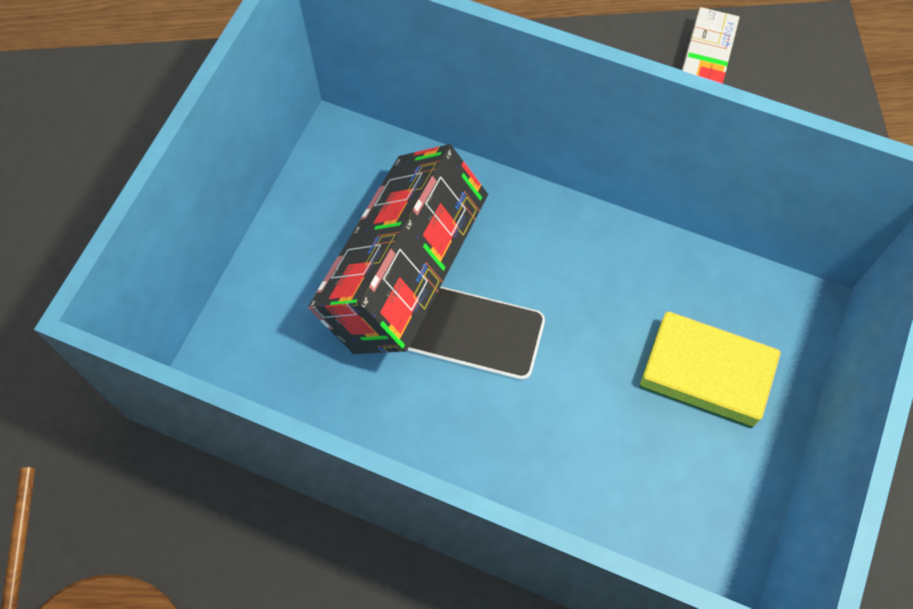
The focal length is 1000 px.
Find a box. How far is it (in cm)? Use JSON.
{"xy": [400, 252], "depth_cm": 87.5}
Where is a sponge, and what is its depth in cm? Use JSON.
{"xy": [710, 369], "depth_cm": 91.1}
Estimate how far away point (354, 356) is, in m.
0.952
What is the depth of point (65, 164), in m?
1.042
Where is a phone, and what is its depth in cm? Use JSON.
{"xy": [480, 334], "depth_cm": 95.1}
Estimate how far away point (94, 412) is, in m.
0.935
